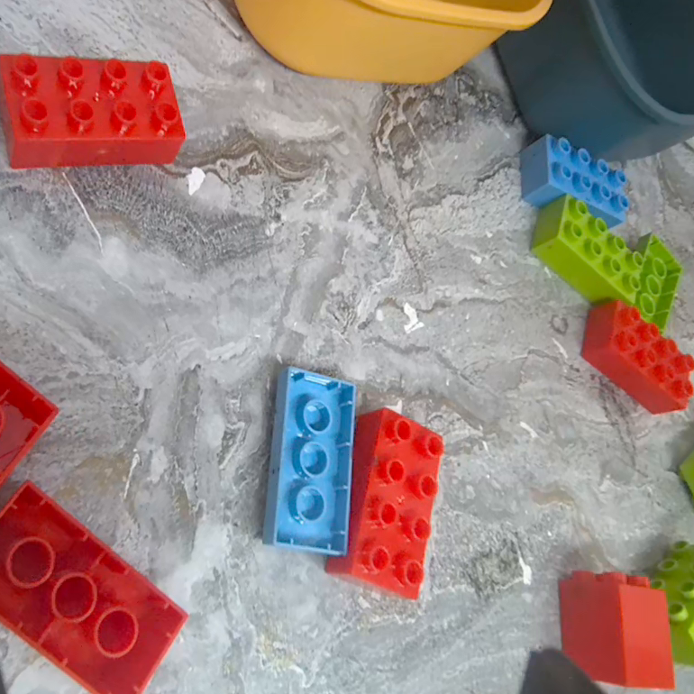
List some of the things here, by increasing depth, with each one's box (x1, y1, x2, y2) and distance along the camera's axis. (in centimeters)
- blue toy brick: [263, 367, 356, 556]; 23.7 cm
- red toy brick: [326, 410, 444, 600]; 24.2 cm
- red toy brick: [560, 571, 675, 689]; 26.2 cm
- green toy brick: [533, 196, 644, 306]; 33.3 cm
- blue toy brick: [520, 135, 630, 230]; 34.0 cm
- green toy brick: [635, 234, 682, 331]; 37.9 cm

